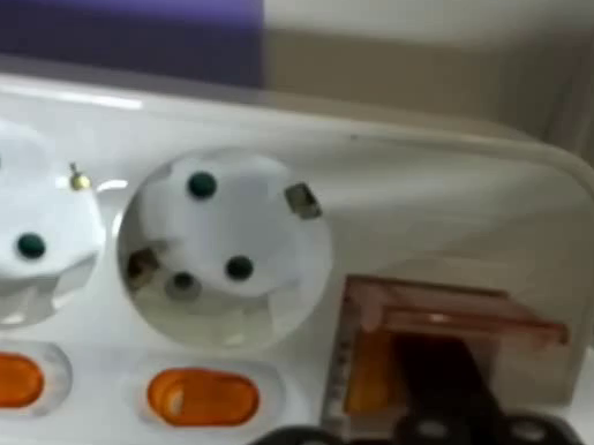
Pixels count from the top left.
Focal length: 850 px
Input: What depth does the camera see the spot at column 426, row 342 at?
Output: I'd estimate 16.1 centimetres.
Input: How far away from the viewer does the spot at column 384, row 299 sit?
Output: Somewhere near 15.8 centimetres.
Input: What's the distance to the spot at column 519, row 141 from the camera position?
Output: Somewhere near 15.8 centimetres.
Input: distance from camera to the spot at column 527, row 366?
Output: Maybe 15.9 centimetres.
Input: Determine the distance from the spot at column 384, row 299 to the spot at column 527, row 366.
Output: They're about 3.0 centimetres apart.
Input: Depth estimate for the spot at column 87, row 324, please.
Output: Roughly 15.8 centimetres from the viewpoint.
